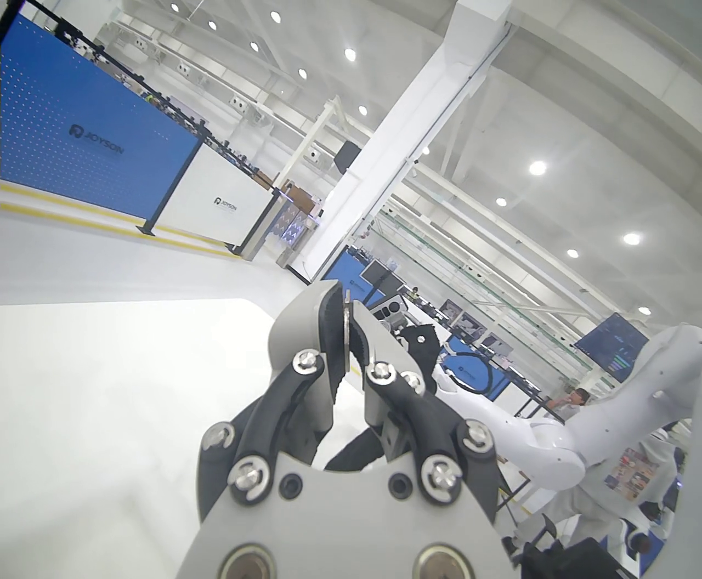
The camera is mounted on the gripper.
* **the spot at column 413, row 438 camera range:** 7 centimeters.
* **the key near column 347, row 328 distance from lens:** 12 centimeters.
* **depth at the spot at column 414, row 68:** 392 centimeters.
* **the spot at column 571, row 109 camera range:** 335 centimeters.
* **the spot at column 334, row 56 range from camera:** 446 centimeters.
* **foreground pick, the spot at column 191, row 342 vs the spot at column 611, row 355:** The spot at column 191, row 342.
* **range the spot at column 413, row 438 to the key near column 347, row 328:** 6 centimeters.
